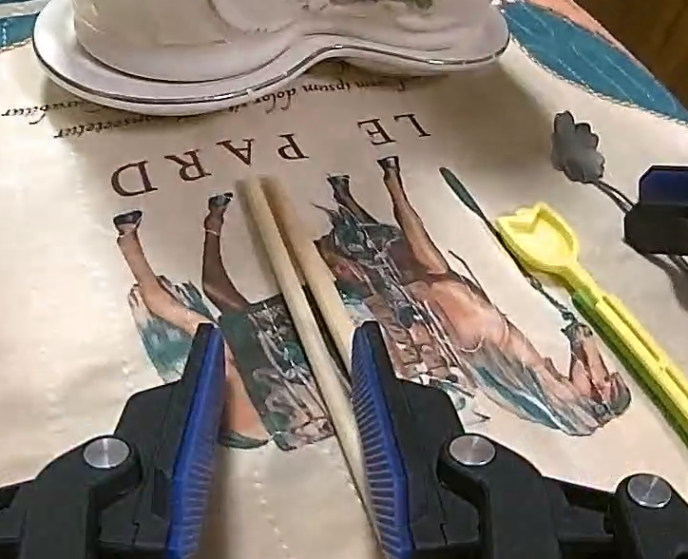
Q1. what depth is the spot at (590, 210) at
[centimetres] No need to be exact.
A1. 20

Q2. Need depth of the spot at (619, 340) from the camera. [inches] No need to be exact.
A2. 6

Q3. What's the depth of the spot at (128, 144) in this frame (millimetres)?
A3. 172

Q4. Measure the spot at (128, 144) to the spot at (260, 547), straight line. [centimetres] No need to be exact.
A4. 13

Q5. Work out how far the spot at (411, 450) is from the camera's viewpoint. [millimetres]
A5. 85

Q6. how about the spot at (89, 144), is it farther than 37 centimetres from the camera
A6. no

